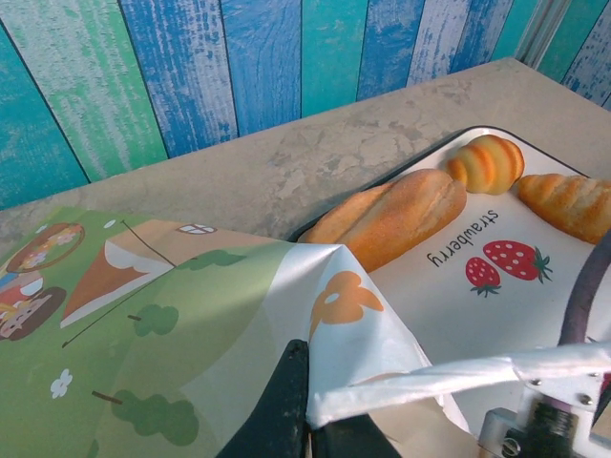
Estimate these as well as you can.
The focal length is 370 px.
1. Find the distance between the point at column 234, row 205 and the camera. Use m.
Approximately 0.404 meters.
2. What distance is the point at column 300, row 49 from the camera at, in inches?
Approximately 18.0 inches.
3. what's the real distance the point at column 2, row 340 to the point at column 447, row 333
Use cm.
Approximately 31.7 centimeters.
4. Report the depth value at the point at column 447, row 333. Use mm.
Approximately 315 millimeters.
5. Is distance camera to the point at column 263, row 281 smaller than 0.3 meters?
Yes.
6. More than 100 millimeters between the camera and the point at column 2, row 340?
Yes.
